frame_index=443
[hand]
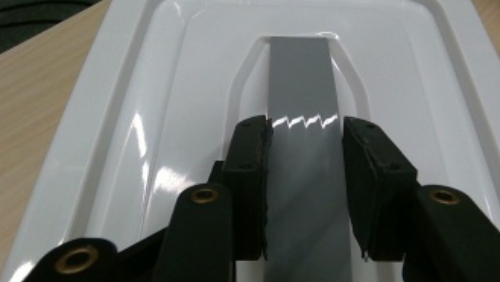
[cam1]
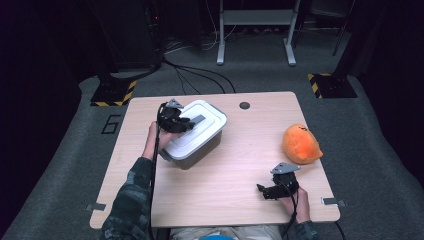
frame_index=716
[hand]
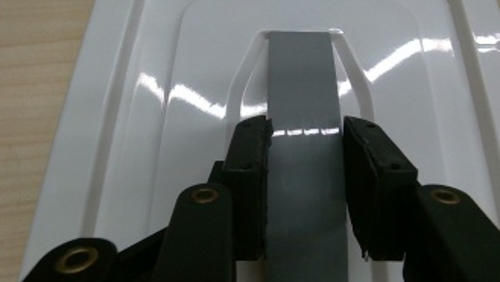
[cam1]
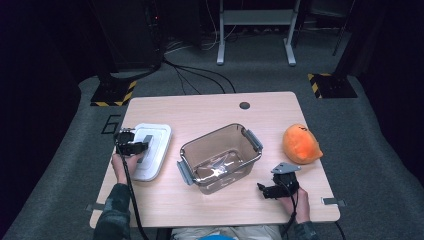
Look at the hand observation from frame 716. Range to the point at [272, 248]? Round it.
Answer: 0.09 m or so.
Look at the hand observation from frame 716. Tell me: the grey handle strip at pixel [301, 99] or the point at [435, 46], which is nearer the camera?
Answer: It's the grey handle strip at pixel [301, 99].
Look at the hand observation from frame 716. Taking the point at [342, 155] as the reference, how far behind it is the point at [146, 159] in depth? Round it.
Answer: I'd say 0.04 m.
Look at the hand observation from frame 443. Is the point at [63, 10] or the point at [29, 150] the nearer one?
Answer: The point at [29, 150] is nearer the lens.
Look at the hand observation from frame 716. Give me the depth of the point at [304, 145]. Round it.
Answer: Estimated at 0.10 m.
